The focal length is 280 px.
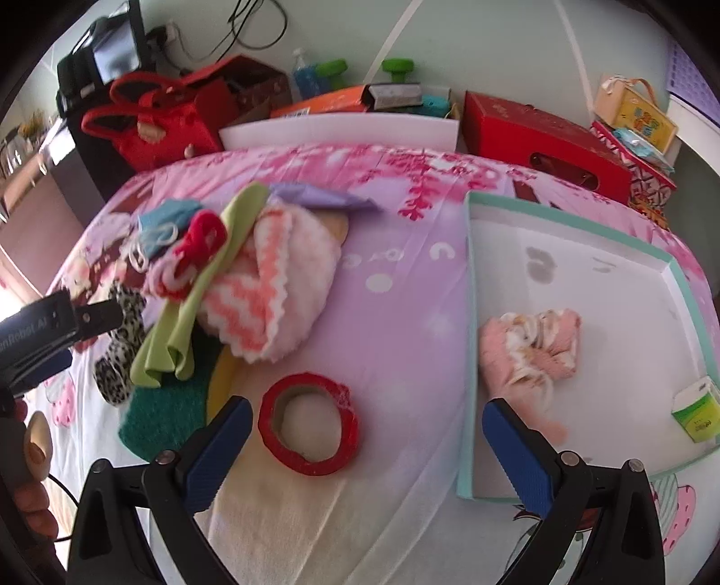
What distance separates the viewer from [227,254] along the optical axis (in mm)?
165

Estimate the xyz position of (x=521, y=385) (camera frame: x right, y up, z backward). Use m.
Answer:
(0.072, -0.031, -0.111)

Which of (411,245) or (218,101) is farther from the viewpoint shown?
(218,101)

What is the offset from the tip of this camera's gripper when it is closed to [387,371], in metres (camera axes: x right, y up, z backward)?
(0.012, 0.005, -0.034)

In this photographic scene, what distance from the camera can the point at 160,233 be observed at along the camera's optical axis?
0.752 feet

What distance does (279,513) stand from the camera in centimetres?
11.9

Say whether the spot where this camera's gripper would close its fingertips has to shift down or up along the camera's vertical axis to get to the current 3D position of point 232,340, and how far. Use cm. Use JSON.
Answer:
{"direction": "up", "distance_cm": 2.5}

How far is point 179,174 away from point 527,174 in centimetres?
53.9

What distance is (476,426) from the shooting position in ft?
0.46

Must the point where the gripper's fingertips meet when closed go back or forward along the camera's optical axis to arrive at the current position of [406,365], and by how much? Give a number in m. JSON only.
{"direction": "forward", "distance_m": 0.035}

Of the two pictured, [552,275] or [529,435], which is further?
[552,275]

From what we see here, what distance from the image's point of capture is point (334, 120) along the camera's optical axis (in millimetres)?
337

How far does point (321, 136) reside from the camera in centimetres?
36.0

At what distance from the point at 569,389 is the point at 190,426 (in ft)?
0.75

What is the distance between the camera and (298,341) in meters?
0.16

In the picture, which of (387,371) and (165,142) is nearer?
(387,371)

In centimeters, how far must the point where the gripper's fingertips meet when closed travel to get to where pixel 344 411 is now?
1.9

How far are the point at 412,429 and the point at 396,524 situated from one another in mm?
55

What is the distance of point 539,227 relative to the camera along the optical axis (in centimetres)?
21.9

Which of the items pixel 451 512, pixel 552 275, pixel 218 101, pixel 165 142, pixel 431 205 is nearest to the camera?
pixel 451 512

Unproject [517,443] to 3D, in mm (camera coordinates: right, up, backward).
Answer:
(50, -41, -74)

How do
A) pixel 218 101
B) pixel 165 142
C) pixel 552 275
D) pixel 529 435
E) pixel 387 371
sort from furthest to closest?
pixel 165 142, pixel 218 101, pixel 552 275, pixel 387 371, pixel 529 435

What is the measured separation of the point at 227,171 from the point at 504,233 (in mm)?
368

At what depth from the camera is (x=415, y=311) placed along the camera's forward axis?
0.18 metres

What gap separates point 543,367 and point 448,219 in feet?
0.53

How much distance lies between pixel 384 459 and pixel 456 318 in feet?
0.34

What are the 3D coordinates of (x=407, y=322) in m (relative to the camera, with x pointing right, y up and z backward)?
(0.028, -0.003, -0.180)
